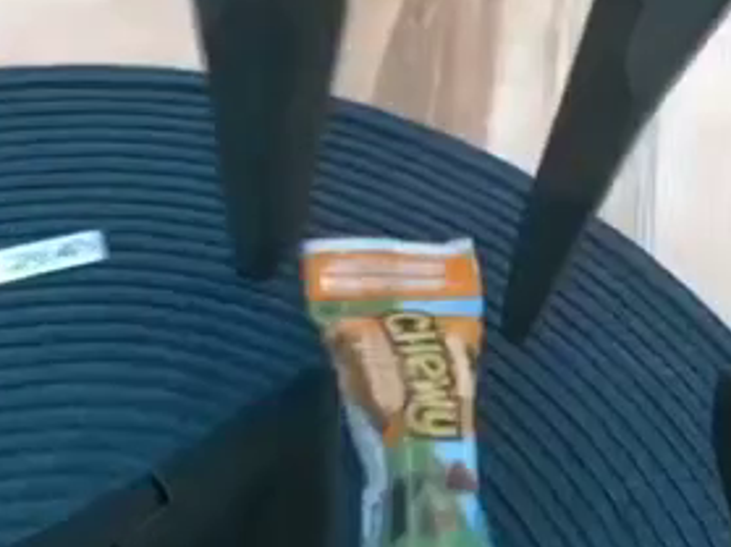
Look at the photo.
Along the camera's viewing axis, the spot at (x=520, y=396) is 8 in out.
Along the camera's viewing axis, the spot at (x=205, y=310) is 8 in out.
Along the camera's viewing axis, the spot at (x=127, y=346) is 8 in out.
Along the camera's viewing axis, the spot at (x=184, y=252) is 8 in out.
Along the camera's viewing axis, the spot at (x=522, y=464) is 8 in out.
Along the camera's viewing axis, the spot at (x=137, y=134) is 9 in out.
